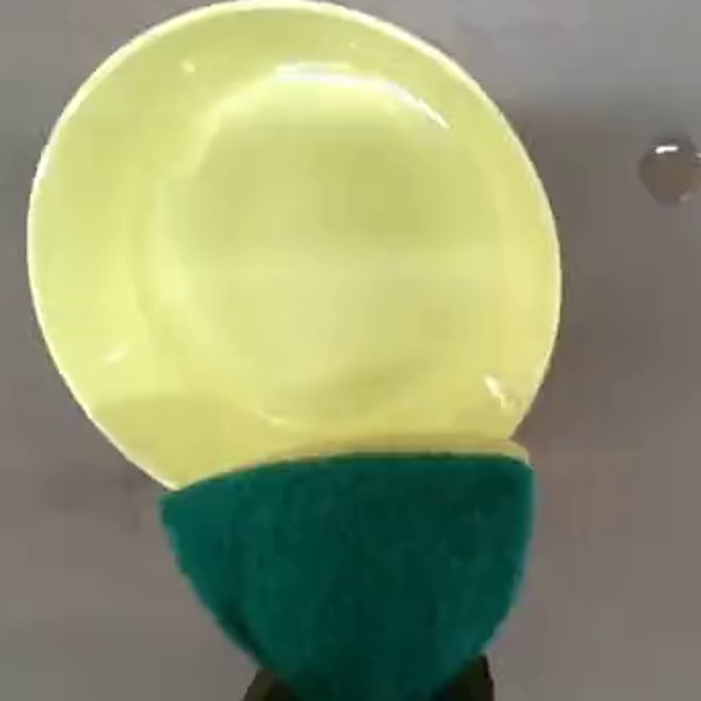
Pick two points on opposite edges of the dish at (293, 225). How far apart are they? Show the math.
Real size ≈ 11.5 cm
Edge pixels: (32, 270), (543, 193)
Apparent size = √((543 - 32)² + (270 - 193)²) = 517 px
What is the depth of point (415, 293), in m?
0.212
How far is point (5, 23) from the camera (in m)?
0.196
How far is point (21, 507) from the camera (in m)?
0.256
